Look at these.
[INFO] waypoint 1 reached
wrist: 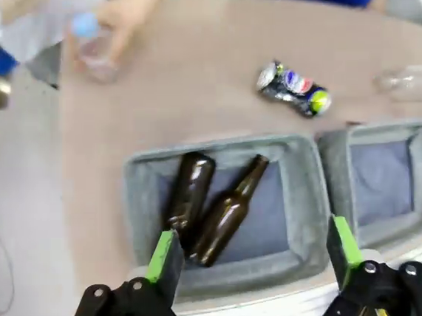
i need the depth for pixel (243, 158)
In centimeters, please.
45
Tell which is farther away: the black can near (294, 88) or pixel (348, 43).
pixel (348, 43)
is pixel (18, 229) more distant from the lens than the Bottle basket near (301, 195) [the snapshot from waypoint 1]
Yes
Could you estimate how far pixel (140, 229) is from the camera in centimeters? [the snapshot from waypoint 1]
37
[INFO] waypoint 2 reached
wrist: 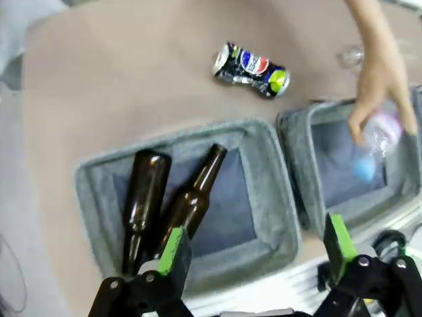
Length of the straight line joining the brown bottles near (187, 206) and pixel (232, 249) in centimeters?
12
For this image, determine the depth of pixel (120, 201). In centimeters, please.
37
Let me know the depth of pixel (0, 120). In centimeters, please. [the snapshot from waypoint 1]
118
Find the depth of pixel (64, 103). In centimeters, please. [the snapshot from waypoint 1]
43
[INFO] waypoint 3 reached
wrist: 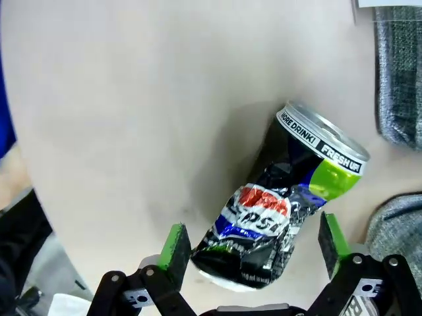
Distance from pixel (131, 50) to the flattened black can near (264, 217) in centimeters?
13
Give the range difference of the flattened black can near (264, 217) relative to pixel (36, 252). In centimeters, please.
-69
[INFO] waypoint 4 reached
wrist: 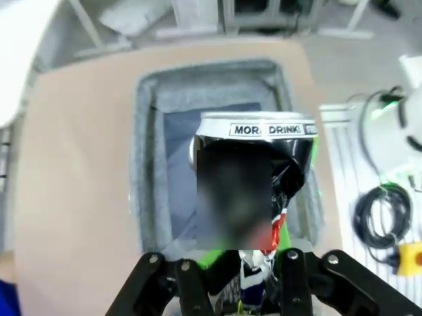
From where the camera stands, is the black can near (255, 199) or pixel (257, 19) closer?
black can near (255, 199)
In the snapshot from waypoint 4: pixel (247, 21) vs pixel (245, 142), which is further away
pixel (247, 21)
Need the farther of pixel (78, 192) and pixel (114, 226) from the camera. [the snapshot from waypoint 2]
pixel (114, 226)
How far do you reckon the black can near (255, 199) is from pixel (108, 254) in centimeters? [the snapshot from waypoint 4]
33
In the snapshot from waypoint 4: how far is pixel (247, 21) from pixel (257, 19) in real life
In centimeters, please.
7
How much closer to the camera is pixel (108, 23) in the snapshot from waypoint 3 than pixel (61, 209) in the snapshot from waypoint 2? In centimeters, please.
23
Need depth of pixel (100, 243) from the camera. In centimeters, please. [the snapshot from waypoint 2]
32
